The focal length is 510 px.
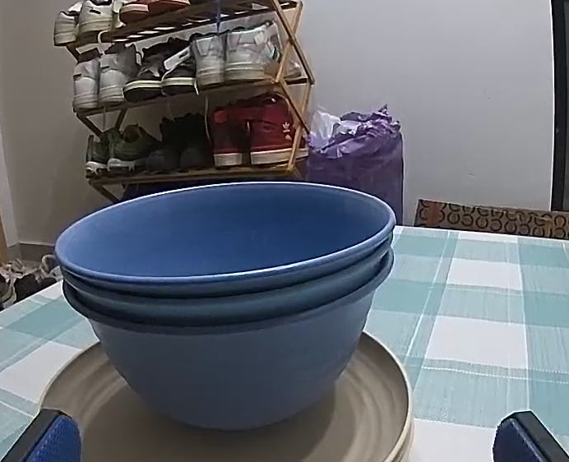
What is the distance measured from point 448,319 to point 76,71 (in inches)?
50.18

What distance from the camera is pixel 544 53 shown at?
1.104 meters

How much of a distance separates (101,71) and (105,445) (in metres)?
1.244

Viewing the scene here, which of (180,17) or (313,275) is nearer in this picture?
(313,275)

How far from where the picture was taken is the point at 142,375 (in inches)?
8.11

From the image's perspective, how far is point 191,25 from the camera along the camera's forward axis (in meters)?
1.338

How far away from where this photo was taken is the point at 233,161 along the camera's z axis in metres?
1.246

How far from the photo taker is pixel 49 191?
195.7 cm

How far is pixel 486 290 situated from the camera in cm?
44.9

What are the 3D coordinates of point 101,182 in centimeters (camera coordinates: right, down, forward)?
(-55.1, -15.5, 145.9)

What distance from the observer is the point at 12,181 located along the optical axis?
204.6 cm

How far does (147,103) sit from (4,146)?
114.9 cm

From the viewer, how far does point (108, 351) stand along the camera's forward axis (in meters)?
0.211

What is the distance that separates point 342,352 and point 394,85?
1.182m

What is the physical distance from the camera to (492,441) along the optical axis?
248mm

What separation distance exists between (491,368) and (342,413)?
0.127m

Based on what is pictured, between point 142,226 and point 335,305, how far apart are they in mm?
154

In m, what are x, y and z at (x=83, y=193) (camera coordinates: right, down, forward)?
(-0.782, -0.156, 1.866)

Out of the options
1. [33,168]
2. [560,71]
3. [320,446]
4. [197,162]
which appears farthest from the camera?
[33,168]

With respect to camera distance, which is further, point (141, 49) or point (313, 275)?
point (141, 49)

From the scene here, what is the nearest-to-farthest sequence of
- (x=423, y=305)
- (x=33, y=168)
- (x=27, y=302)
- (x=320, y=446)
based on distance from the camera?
(x=320, y=446)
(x=423, y=305)
(x=27, y=302)
(x=33, y=168)

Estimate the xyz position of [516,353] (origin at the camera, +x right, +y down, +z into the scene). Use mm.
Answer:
(172, 88, 338)

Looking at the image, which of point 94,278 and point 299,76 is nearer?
point 94,278
